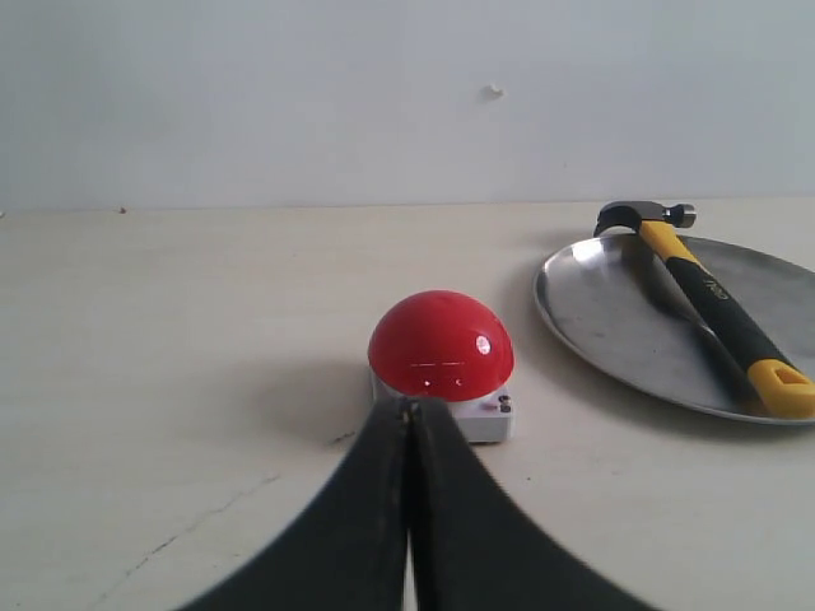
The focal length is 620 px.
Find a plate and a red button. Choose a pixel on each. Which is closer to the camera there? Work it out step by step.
Plate: at (610, 320), depth ≈ 49.4 cm
Red button: at (441, 344), depth ≈ 34.5 cm
Compare the depths: 34.5 < 49.4
Closer: red button
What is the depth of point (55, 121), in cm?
61.3
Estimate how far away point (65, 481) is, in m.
0.350
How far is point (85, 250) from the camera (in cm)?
59.2
